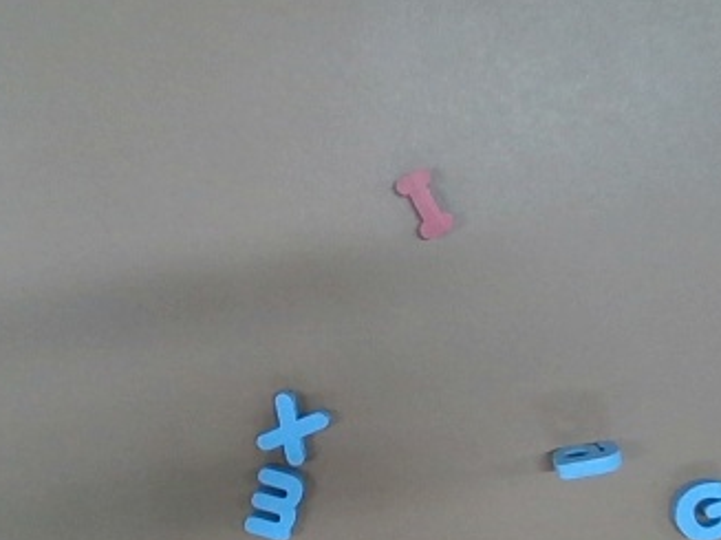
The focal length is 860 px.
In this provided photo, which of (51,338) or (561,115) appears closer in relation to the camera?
(561,115)

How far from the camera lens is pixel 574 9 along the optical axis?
411 millimetres

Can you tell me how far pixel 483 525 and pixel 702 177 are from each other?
209mm

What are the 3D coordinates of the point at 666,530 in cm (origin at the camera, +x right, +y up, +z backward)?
(16.2, -13.7, -43.4)

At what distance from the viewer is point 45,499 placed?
1.495 feet

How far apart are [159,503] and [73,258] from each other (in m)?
0.136

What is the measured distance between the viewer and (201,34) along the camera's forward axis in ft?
1.393

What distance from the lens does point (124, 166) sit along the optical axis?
434 mm

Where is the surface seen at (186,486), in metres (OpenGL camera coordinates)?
(-0.092, -0.115, -0.449)

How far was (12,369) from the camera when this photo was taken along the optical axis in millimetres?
449

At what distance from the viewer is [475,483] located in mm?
438

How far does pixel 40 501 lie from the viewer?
45.6 centimetres

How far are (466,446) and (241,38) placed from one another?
0.760 feet

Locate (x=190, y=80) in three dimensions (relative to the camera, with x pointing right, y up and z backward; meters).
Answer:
(-0.082, 0.091, -0.427)

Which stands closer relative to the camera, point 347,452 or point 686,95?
point 686,95

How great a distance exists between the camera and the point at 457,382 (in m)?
0.433

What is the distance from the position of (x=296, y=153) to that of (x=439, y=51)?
0.085m

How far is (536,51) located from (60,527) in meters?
0.349

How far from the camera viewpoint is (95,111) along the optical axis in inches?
17.02

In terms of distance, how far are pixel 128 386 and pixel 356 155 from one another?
6.59 inches

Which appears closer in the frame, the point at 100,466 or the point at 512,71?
the point at 512,71
